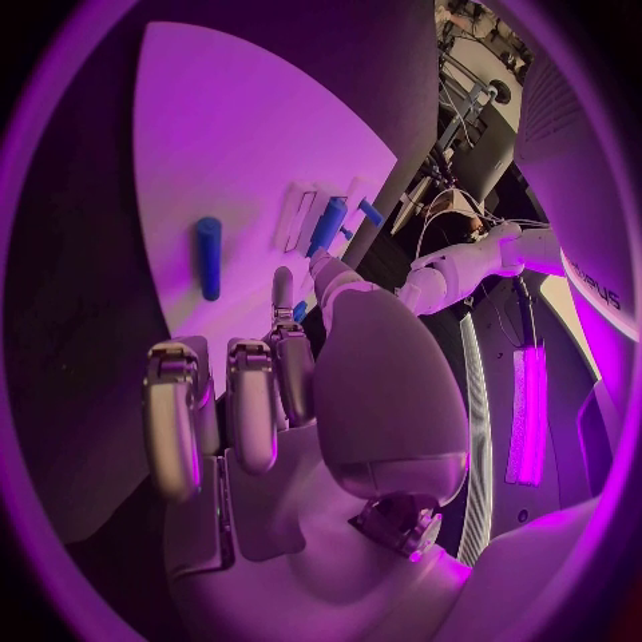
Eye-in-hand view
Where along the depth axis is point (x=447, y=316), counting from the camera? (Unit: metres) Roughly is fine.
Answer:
2.36 metres.
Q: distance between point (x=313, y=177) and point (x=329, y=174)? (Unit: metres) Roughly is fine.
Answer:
0.03 metres.
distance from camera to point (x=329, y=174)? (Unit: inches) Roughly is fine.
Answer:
6 inches.
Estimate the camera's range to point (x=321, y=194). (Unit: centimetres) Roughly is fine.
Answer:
15 centimetres.
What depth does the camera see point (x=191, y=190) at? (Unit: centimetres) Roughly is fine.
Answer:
7 centimetres.
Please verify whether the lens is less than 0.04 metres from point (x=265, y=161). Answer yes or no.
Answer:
No.
